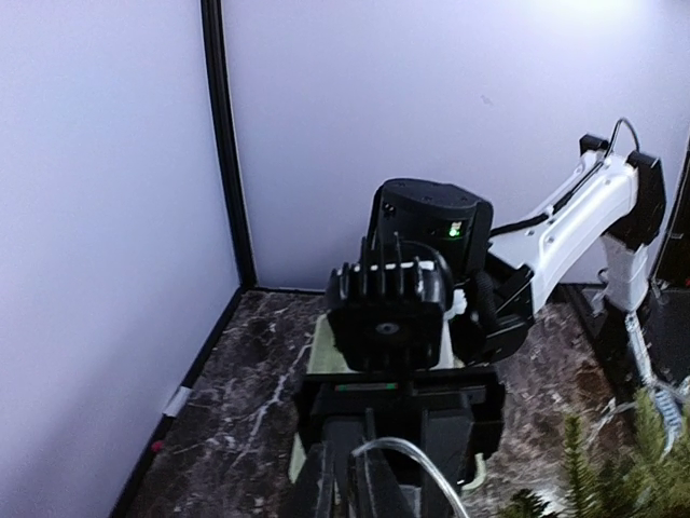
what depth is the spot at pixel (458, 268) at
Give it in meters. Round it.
0.21 meters
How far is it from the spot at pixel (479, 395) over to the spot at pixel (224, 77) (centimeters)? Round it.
70 centimeters
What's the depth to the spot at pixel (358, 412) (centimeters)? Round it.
15 centimeters
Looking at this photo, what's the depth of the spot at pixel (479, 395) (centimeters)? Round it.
15 centimeters
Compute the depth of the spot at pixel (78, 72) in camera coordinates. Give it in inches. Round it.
13 inches
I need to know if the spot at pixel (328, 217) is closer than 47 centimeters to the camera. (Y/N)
N
